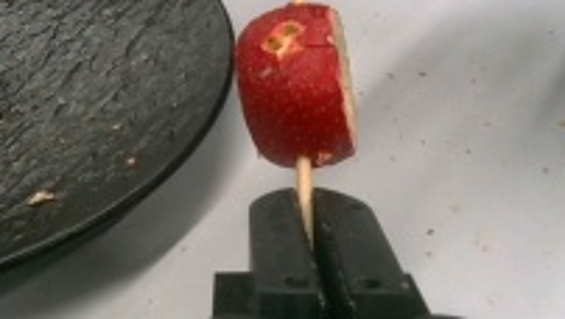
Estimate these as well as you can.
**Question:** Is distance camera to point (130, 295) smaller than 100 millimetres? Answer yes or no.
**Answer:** no

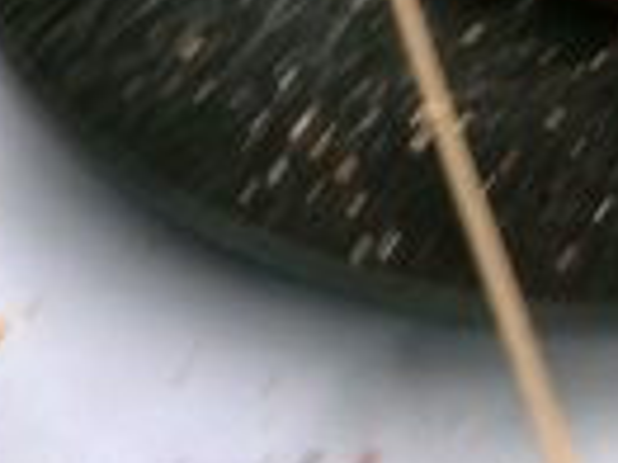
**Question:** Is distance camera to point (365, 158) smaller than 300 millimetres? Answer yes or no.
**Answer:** yes

